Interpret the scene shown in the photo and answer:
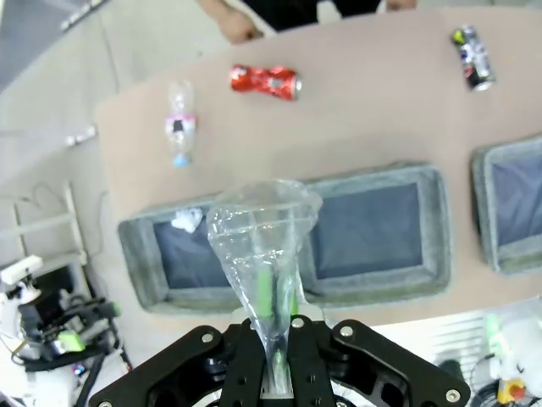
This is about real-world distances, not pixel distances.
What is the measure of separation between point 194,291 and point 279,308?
60.6 cm

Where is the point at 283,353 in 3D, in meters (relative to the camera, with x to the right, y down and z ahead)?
(0.004, 0.047, 0.096)

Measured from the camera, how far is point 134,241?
2.124 feet

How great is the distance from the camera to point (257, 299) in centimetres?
11.0

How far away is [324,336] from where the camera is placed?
102mm

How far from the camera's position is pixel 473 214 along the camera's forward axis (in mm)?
486

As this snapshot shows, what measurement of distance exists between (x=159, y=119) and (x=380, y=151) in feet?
1.506

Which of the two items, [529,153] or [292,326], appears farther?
[529,153]

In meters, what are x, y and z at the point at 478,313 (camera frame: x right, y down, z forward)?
(0.538, 0.260, 0.641)

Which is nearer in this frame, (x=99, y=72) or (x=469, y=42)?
(x=469, y=42)

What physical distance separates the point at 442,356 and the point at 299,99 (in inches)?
29.19

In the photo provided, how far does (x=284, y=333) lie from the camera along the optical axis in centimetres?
10.3

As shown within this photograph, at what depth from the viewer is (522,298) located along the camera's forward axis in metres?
0.477

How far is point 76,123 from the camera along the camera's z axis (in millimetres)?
1813

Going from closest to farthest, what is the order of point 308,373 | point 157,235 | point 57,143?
point 308,373 < point 157,235 < point 57,143

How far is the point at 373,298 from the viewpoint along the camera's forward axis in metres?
0.517

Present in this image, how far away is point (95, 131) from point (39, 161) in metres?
0.727

